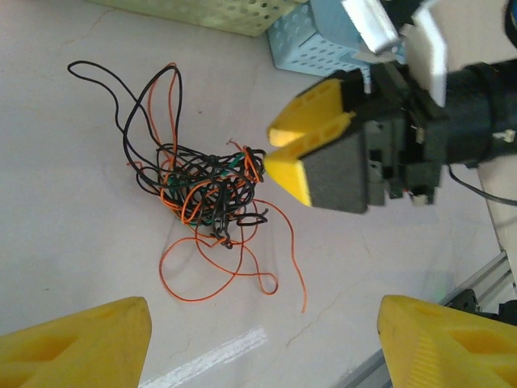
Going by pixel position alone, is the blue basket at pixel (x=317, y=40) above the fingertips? yes
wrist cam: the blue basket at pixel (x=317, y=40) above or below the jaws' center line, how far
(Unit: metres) 0.073 m up
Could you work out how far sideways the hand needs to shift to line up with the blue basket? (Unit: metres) 0.057 m right
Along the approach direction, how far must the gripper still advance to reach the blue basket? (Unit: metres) 0.298 m
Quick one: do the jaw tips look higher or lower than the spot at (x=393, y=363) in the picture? higher
